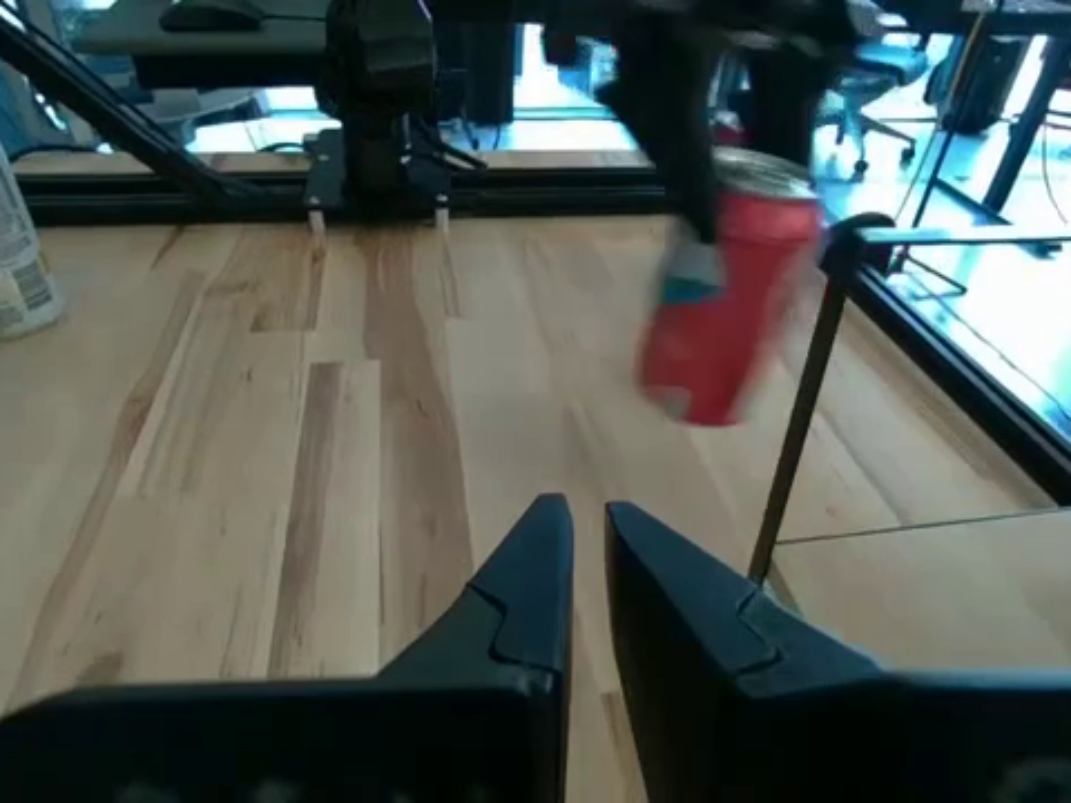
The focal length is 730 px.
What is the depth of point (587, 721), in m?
0.283
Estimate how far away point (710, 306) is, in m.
0.311
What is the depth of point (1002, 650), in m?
0.265
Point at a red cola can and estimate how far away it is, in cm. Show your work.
Location: (728, 279)
Opposite edges: (676, 417), (778, 158)
Apparent size = √((778 - 676)² + (417 - 158)²) = 278 px
Real size ≈ 12.3 cm
Distance = focal length × real size / apparent size = 730 × 12.3 / 278 = 32.3 cm
